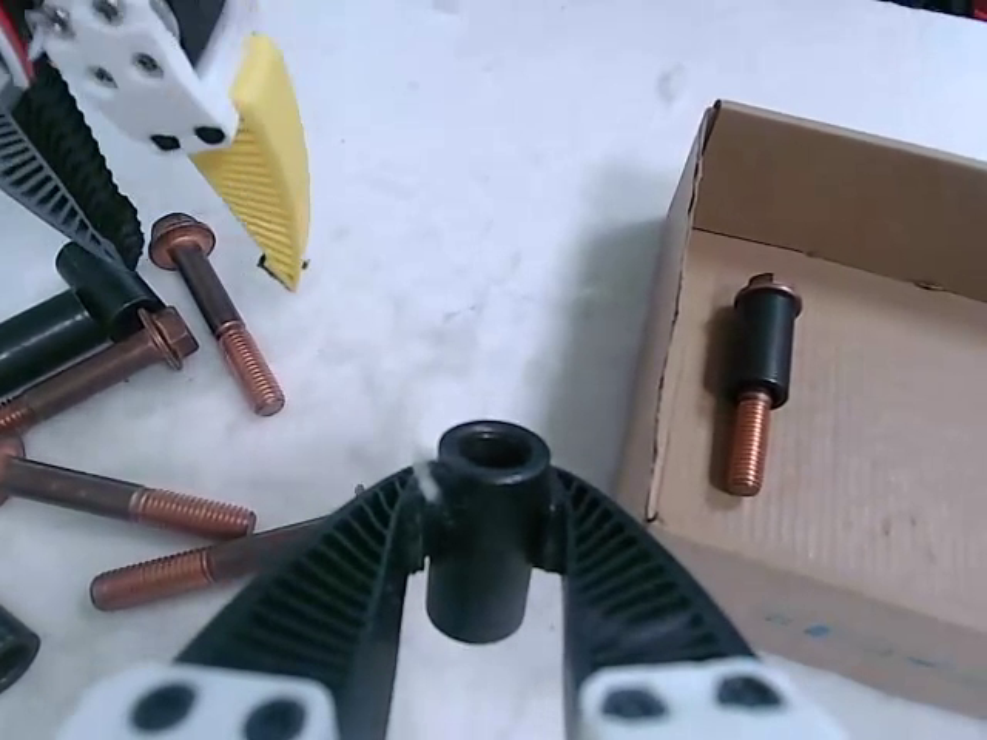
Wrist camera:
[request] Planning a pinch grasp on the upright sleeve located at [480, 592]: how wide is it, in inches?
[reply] 0.8 in
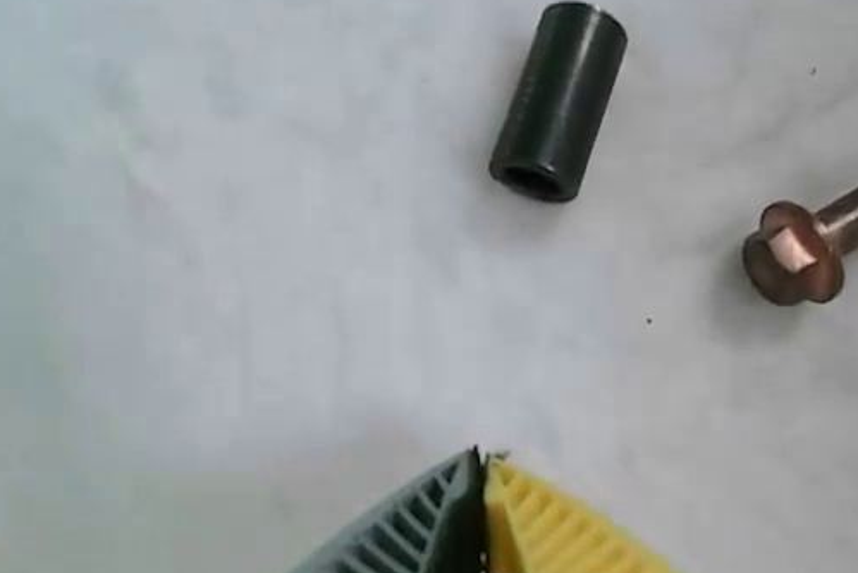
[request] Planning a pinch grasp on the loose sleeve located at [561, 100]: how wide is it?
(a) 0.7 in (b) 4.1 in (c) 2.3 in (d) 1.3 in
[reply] (a) 0.7 in
